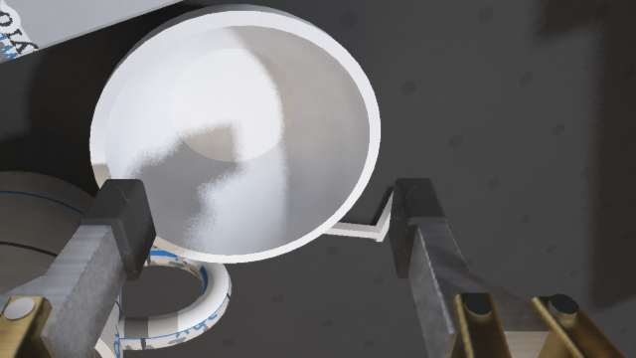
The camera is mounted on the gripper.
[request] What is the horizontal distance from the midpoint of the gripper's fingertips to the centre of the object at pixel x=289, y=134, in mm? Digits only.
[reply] 4
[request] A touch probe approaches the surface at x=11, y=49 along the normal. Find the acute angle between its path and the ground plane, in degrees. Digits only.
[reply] 89
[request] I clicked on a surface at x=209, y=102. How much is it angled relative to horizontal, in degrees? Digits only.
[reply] 0
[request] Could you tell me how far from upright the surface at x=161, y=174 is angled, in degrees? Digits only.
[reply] 33
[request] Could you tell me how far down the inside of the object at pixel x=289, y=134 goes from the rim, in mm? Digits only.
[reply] 34
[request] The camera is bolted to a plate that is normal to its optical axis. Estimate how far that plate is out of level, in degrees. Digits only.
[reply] 37
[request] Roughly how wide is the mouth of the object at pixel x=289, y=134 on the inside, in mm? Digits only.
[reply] 77
